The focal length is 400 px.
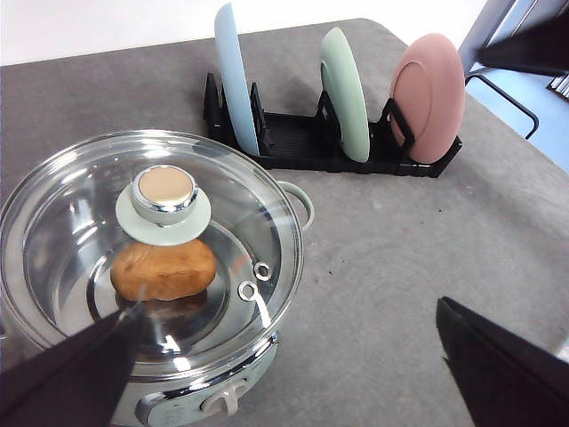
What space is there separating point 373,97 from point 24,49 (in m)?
0.624

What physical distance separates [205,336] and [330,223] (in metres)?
0.262

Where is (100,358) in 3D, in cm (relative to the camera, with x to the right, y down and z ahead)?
(-4.6, 3.4, 9.5)

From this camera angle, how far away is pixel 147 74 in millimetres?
697

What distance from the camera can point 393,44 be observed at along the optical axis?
1041 millimetres

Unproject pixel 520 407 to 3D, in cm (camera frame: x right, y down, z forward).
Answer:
(4.6, 4.0, 8.2)

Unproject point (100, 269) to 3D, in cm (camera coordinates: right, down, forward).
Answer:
(-19.8, 5.8, 41.0)

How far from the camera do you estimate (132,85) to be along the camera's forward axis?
0.668 metres

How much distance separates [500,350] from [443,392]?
0.437m

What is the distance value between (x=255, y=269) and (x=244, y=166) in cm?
13.9

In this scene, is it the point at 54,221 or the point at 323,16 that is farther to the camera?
the point at 323,16

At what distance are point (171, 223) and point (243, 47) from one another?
2.076ft

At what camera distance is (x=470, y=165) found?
784 mm

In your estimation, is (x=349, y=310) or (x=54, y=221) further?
(x=349, y=310)

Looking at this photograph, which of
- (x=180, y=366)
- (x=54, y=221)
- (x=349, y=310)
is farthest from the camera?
(x=349, y=310)

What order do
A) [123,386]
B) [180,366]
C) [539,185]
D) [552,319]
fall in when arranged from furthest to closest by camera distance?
1. [539,185]
2. [552,319]
3. [180,366]
4. [123,386]

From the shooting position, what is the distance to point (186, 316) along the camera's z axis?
16.09 inches

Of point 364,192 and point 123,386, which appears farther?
point 364,192

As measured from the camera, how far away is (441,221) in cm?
66.0

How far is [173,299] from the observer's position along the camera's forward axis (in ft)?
1.314

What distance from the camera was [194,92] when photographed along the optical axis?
70.1 centimetres

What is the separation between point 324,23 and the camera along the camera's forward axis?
1.011m

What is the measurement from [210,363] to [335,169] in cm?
42.9
